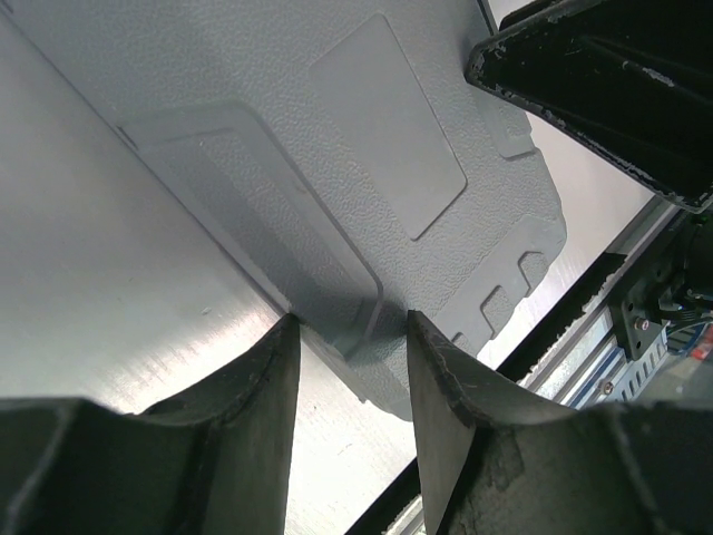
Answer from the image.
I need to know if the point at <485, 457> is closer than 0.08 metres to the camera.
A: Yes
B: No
A: Yes

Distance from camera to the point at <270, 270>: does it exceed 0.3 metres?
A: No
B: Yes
A: No

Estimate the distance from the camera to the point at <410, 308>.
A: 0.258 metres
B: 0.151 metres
B: 0.151 metres

